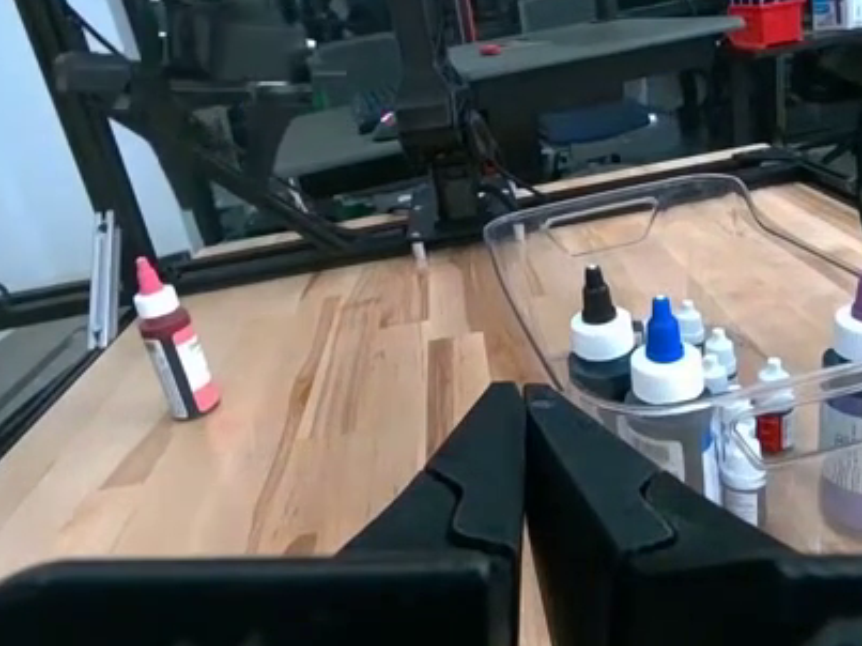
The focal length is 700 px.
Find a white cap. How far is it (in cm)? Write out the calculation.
Position in the image: (666, 383)
Edge pixels: (631, 377), (701, 374)
Apparent size = sqrt((701 - 631)^2 + (377 - 374)^2) = 70 px
Real size ≈ 2.7 cm
Distance from the camera = focal length * real size / apparent size = 700 * 2.7 / 70 = 27.0 cm
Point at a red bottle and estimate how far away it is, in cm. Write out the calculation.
Position in the image: (165, 321)
Edge pixels: (139, 257), (200, 413)
Apparent size = sqrt((200 - 139)^2 + (413 - 257)^2) = 168 px
Real size ≈ 11.8 cm
Distance from the camera = focal length * real size / apparent size = 700 * 11.8 / 168 = 49.2 cm
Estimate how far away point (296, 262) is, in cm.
77.3
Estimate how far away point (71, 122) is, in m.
0.69
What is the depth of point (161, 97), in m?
0.43
